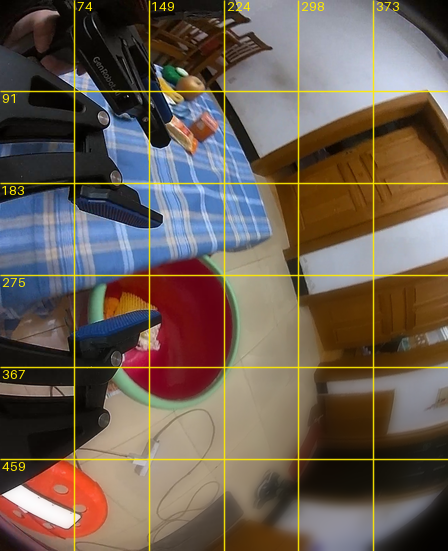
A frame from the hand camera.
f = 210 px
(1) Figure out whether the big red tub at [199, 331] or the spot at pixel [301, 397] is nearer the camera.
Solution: It looks like the big red tub at [199, 331] is nearer.
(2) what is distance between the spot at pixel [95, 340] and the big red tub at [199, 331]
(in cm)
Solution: Somewhere around 35.2 cm.
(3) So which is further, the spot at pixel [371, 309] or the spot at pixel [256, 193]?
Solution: The spot at pixel [371, 309].
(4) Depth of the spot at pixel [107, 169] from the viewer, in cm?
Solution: Roughly 6.5 cm from the viewpoint.
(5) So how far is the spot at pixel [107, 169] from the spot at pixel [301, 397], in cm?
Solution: Roughly 209.1 cm.
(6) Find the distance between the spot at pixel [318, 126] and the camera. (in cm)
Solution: That's 133.5 cm.
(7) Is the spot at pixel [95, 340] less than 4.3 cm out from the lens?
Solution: nope
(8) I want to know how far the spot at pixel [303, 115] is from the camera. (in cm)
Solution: Around 139.0 cm.
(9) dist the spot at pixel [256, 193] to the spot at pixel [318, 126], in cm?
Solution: It's about 155.5 cm.
